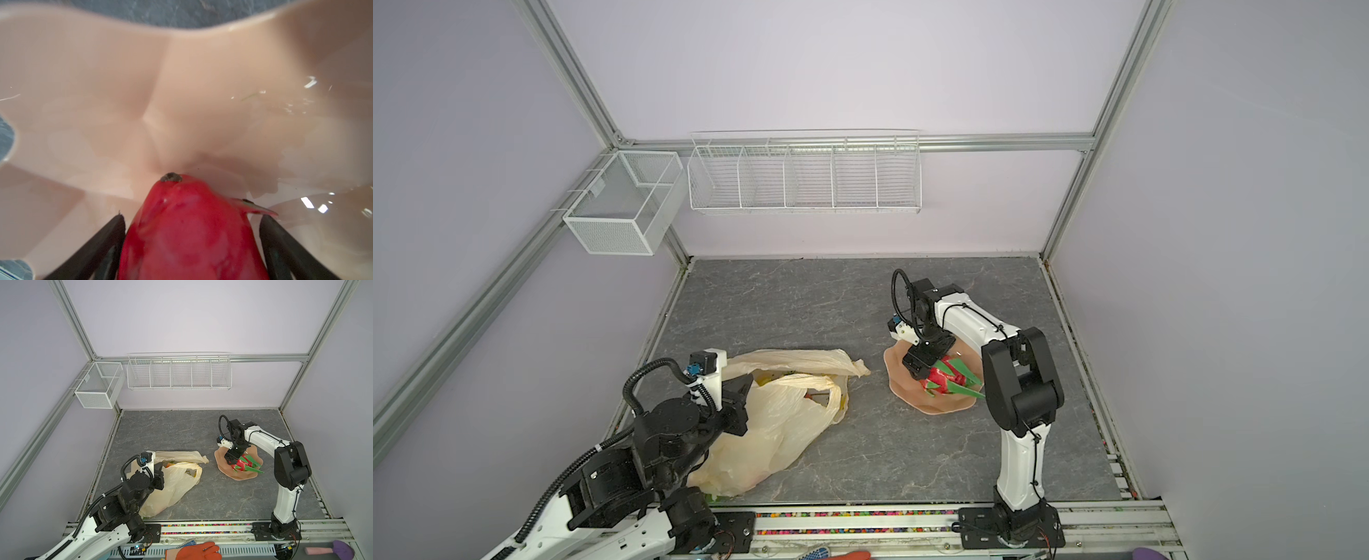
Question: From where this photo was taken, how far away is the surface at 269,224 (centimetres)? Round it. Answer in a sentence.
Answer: I'd estimate 8 centimetres.

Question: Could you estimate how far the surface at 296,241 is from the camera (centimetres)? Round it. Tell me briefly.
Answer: About 7 centimetres from the camera.

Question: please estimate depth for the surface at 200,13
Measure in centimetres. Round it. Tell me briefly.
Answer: 8 centimetres.

